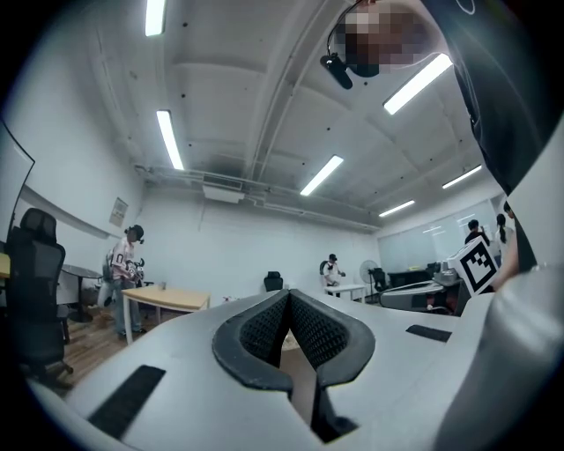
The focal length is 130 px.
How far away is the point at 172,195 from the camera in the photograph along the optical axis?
9.721 feet

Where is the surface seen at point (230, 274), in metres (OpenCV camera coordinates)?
(-1.351, 1.208, 2.989)

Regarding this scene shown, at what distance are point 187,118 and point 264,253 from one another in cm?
342.5

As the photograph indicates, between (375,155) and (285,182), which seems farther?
(285,182)

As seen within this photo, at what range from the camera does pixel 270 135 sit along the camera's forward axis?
2.360 m

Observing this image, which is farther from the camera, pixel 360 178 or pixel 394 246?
pixel 394 246

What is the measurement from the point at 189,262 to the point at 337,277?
3945 mm

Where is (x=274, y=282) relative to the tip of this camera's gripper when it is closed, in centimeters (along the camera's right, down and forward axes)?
(-29.0, 133.9, 295.0)

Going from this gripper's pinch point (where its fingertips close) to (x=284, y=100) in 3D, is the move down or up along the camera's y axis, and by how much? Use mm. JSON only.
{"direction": "up", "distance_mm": 2073}

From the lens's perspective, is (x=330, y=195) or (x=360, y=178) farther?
(x=330, y=195)

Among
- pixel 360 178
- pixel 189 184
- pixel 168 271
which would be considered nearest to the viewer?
pixel 168 271

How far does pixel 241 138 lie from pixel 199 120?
88.3 cm

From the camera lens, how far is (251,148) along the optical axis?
8.006 feet

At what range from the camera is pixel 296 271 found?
141.62 inches

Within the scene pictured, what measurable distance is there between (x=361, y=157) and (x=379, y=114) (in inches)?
45.97

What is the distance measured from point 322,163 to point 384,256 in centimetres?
445.7

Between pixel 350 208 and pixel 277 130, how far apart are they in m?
4.084

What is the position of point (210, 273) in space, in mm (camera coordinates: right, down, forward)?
(-1804, 1163, 2819)

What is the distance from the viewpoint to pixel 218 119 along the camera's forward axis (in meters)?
1.868

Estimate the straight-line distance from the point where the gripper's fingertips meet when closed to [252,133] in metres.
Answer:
2.720

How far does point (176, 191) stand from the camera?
9.984 ft

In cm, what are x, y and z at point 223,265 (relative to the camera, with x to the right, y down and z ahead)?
(-152.4, 99.7, 299.4)

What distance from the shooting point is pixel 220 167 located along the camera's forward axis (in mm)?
3055

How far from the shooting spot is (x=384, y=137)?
2.230 m

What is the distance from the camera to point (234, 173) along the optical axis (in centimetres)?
331.9

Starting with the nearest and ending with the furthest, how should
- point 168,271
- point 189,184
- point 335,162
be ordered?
point 335,162, point 168,271, point 189,184

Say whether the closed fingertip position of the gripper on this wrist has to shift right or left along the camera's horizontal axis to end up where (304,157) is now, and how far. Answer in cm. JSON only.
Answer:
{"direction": "right", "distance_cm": 42.7}
